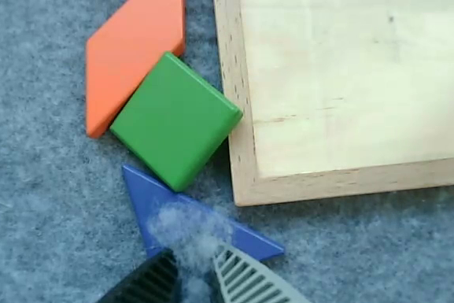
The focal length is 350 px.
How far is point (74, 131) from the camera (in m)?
0.13
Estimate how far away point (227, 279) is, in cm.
9.8
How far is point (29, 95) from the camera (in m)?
0.14
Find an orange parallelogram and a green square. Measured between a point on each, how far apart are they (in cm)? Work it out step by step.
Orange parallelogram: pixel (131, 60), depth ≈ 12.6 cm
Green square: pixel (175, 119), depth ≈ 11.9 cm
Gap in the image plane ≈ 2.8 cm
Depth gap = 12.6 - 11.9 = 0.7 cm
Straight-line distance = sqrt(gap in the image plane^2 + depth gap^2) = sqrt(2.8^2 + 0.7^2) = 2.9 cm
